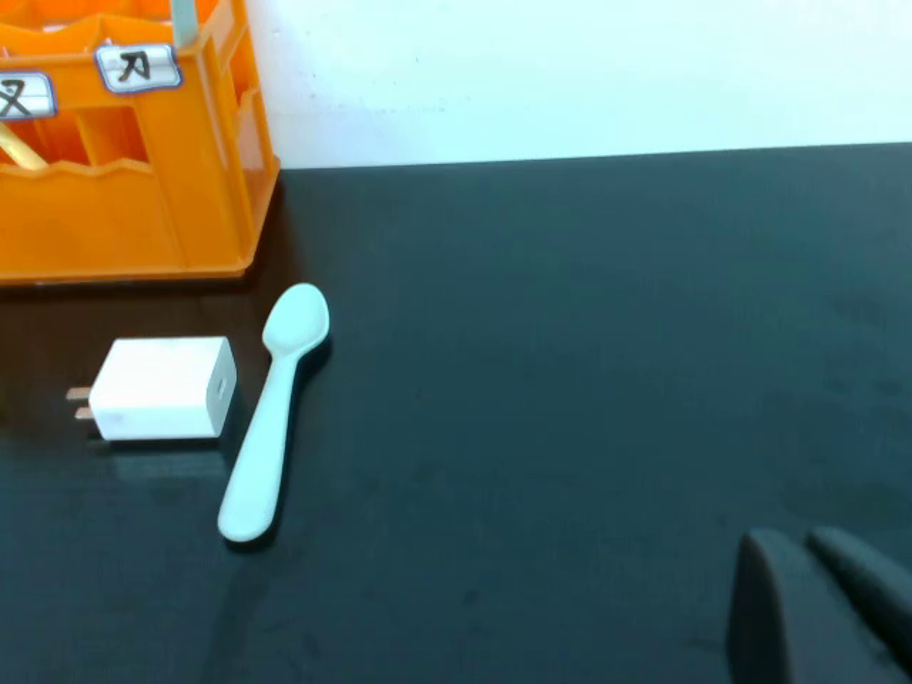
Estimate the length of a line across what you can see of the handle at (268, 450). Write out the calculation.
Real size ~ 2.0 cm
Edge pixels: (243, 442), (283, 455)
Apparent size = sqrt((283 - 243)**2 + (455 - 442)**2) = 42 px
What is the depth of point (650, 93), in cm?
60.3
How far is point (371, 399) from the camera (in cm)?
42.8
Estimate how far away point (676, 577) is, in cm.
34.5
